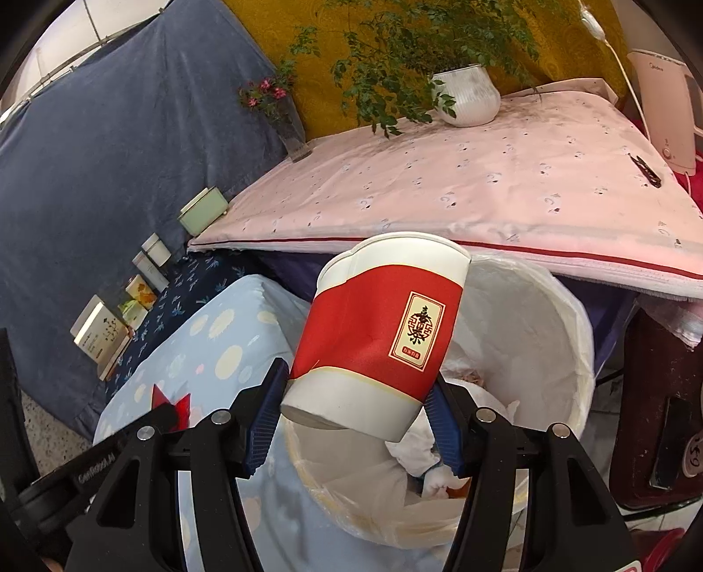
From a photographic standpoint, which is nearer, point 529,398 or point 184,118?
point 529,398

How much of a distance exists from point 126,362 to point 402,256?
94.1cm

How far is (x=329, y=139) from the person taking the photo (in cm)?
107.6

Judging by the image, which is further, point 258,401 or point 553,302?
point 553,302

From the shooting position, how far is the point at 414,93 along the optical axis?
1.533 feet

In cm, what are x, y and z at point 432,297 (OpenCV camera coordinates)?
(3.0, 0.0, 10.0)

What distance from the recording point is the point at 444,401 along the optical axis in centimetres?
8.5

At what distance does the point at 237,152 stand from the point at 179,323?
0.786 m

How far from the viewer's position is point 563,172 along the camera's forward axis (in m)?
0.237

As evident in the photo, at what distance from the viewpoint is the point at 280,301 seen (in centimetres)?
47.2

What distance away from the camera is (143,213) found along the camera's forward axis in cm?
81.0

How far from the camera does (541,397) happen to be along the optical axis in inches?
8.29

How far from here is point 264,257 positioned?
87.9 cm

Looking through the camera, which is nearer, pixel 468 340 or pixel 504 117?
pixel 468 340

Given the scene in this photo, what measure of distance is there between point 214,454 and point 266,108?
116.8cm

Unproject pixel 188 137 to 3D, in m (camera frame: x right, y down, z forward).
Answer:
(-0.679, -0.652, 0.833)

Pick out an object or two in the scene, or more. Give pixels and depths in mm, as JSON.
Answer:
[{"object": "red-and-white paper cup", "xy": [382, 335], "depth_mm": 95}, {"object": "white-lined trash bin", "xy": [549, 352], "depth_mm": 193}]

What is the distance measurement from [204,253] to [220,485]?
3.508 ft
